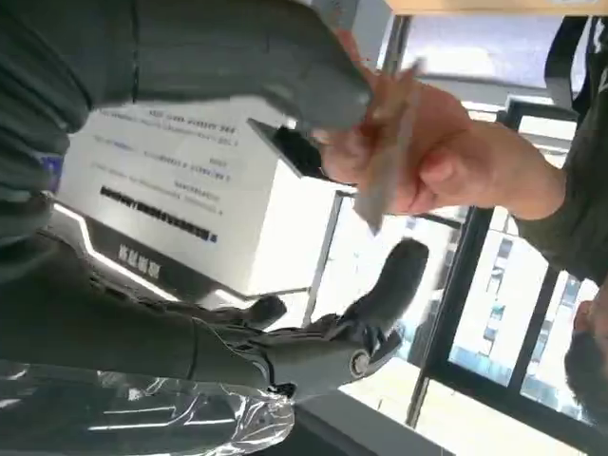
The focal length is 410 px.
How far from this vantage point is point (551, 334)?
277.0cm

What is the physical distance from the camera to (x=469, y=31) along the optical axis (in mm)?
2235

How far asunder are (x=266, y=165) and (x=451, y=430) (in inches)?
95.30

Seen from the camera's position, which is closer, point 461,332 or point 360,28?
point 360,28

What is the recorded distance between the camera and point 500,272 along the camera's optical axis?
307.1 cm

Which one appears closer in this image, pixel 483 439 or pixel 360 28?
pixel 360 28

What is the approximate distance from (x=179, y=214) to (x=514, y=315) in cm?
270.4

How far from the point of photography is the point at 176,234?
11.197 ft

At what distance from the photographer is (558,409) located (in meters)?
2.68

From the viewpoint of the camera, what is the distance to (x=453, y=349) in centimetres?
316.1

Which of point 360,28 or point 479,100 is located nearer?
point 360,28

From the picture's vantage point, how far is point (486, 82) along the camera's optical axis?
291.0cm

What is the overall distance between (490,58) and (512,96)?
0.53 m

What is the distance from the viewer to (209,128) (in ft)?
10.28

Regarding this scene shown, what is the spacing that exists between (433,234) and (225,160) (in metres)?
1.75

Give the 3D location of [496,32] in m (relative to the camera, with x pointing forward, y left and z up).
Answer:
(2.168, -1.048, 1.064)

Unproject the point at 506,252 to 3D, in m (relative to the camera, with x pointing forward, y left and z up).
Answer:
(3.070, -1.566, -0.188)

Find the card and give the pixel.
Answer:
[389, 142]
